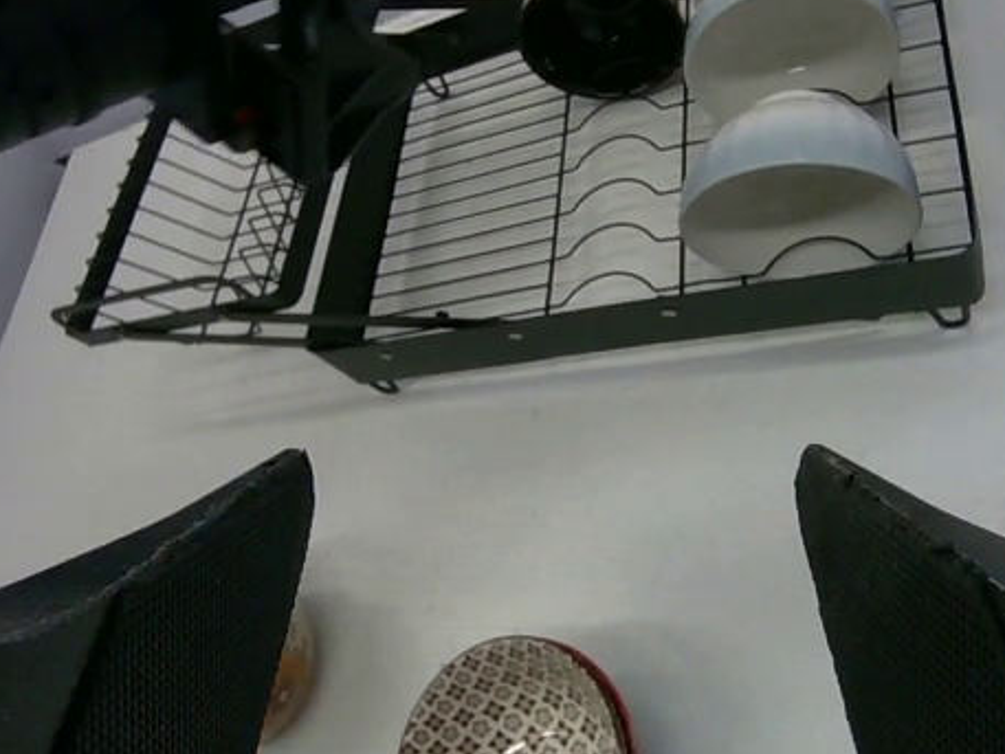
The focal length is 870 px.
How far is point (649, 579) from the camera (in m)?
0.456
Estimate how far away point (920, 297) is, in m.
0.424
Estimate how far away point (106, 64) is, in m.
0.276
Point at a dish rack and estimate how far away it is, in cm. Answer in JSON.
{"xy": [493, 229], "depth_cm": 61.0}
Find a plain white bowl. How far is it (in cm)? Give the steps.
Location: (801, 190)
Opposite edges: (685, 184), (915, 184)
Span in the image = 915 - 685 = 230 px
Physical span ≈ 10.7 cm
Distance from the camera = focal length · physical span / span in the image = 870 · 10.7 / 230 = 40.5 cm
